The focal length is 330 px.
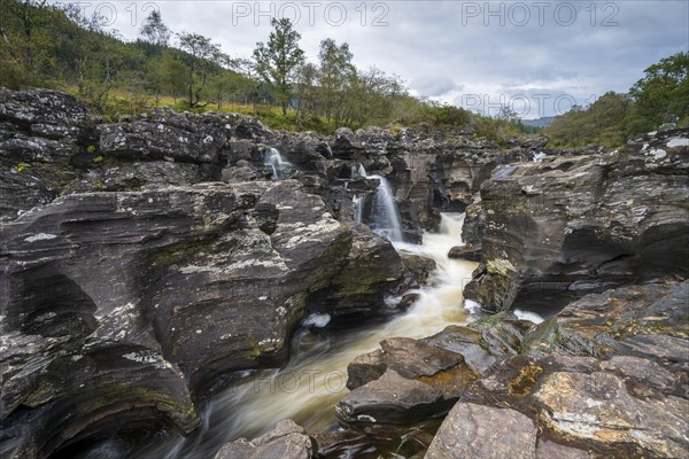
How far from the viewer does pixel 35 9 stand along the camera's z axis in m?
25.2

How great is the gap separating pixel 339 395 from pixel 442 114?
5285 cm

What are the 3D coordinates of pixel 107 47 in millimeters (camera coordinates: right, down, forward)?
(-26708, -20500, 37125)

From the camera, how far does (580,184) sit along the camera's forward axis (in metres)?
9.70

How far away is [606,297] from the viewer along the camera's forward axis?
24.4 feet

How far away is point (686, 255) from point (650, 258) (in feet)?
2.22

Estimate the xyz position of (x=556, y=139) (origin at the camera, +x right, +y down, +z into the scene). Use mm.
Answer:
(44953, -19126, 69938)

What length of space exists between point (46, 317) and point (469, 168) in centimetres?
3310

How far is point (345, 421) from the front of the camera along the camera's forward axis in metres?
6.19

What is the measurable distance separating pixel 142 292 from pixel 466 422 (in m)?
6.84

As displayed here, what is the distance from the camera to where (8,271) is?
19.9 ft

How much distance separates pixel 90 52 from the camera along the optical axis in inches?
1406

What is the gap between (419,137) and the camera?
1555 inches

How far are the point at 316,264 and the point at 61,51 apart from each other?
5790cm

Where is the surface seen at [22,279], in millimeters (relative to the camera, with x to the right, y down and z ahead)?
(-6039, 937, 6180)

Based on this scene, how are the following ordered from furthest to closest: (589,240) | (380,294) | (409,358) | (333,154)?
(333,154) → (380,294) → (589,240) → (409,358)

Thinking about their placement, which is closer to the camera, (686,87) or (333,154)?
(333,154)

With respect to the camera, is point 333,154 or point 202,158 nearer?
point 202,158

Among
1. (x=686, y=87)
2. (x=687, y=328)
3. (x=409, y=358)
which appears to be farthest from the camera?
(x=686, y=87)

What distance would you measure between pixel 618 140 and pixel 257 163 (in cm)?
5821

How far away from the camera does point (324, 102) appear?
49375 mm

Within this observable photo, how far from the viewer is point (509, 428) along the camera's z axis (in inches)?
142

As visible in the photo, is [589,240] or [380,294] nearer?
[589,240]
